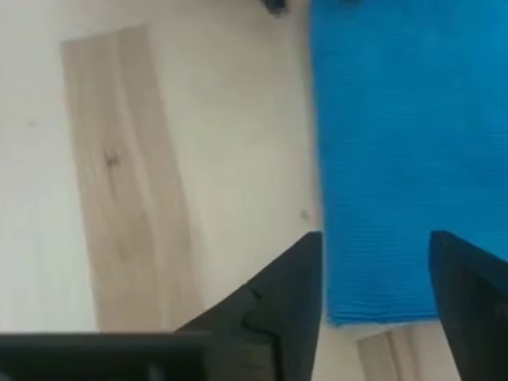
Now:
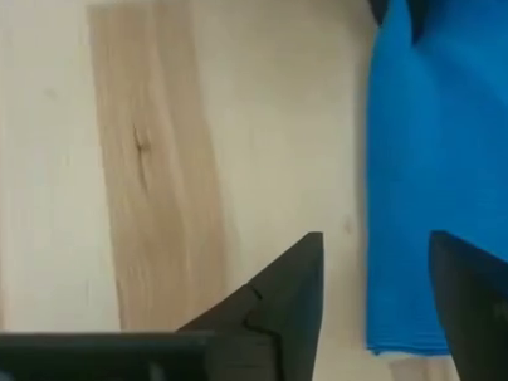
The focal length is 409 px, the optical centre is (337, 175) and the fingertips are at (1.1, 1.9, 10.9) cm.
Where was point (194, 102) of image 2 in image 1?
[156, 117]
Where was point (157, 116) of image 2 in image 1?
[123, 132]
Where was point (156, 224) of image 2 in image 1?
[126, 227]
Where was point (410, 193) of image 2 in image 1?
[361, 177]
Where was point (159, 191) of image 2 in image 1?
[127, 198]
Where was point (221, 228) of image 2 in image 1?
[187, 227]
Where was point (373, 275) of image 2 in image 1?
[331, 256]
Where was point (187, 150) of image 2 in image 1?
[152, 160]
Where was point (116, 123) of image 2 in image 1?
[87, 142]
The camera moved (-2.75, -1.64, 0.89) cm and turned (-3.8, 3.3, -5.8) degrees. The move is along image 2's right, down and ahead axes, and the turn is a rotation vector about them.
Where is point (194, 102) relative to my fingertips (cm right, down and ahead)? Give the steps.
In image 1: (156, 117)
Lens distortion: small
Without the rotation = (156, 117) rotated by (3.8, -3.3, 5.8) degrees = (133, 67)
Shift in x = 133 - 194 = -61 px
Pixels from centre = 133 - 337 = -204 px
Depth = (focal length · move right - pixels from centre · move ahead) / shift = (409 · (-2.75) - (-204) · 0.89) / (-61) = (-1124.75 - (-181.56)) / (-61) = -943.19 / (-61) = 15.5 cm
Right of the camera = (x - centre x) · depth / focal length = (194 - 337) · 15.5 / 409 = -5.4 cm
Down from the camera = (y - centre y) · depth / focal length = (102 - 175) · 15.5 / 409 = -2.8 cm
Offset = (right, down, depth) - fingertips = (-5.4, -2.8, 15.5) - (1.1, 1.9, 10.9) = (-6.5, -4.7, 4.6) cm
Between the fingers? no
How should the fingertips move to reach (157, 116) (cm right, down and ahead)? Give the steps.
In image 1: (123, 132)
Lens distortion: small
Without the rotation = (123, 132) rotated by (3.8, -3.3, 5.8) degrees = (97, 79)
Shift in x = 97 - 157 = -60 px
Pixels from centre = 97 - 337 = -240 px
Depth = (focal length · move right - pixels from centre · move ahead) / shift = (409 · (-2.75) - (-240) · 0.89) / (-60) = (-1124.75 - (-213.6)) / (-60) = -911.15 / (-60) = 15.2 cm
Right of the camera = (x - centre x) · depth / focal length = (157 - 337) · 15.2 / 409 = -6.7 cm
Down from the camera = (y - centre y) · depth / focal length = (116 - 175) · 15.2 / 409 = -2.2 cm
Offset = (right, down, depth) - fingertips = (-6.7, -2.2, 15.2) - (1.1, 1.9, 10.9) = (-7.8, -4.1, 4.3) cm
Between the fingers? no
